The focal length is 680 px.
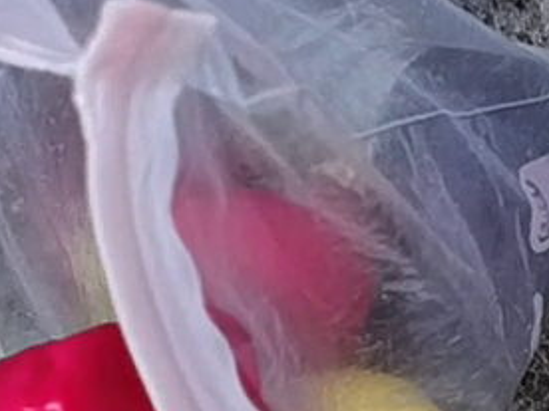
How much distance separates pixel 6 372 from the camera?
0.412 feet

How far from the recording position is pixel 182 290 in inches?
2.14

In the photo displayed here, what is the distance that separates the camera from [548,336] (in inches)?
11.75

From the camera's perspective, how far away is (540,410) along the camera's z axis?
0.286 m

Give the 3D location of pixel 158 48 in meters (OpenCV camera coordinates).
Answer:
(-0.009, -0.012, 0.052)

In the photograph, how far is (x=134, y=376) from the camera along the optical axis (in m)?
0.122

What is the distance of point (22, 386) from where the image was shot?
0.394ft

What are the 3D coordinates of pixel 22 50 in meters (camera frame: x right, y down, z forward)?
(-0.021, -0.013, 0.053)

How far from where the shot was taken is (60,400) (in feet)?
0.372

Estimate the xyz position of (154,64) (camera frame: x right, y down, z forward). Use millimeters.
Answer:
(-9, -11, 52)

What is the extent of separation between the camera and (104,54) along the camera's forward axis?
0.049 meters

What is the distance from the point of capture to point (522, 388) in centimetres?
29.3
